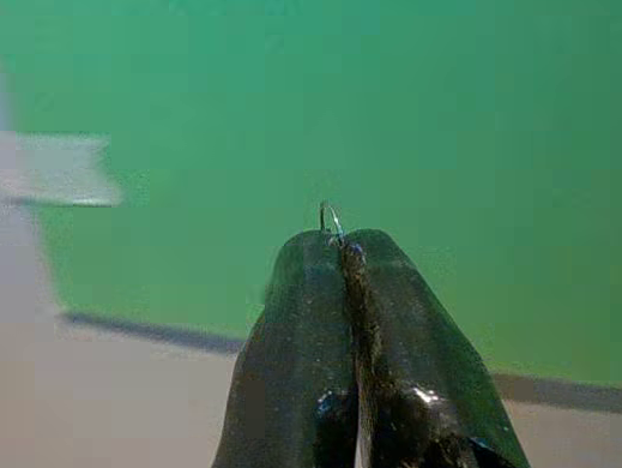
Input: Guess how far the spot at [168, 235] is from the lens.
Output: Depth: 11.5 in.
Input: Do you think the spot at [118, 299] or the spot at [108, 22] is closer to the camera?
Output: The spot at [108, 22], I think.
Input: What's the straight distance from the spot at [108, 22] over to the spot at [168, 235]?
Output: Around 4.8 in.
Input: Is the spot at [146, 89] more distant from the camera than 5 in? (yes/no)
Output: Yes.
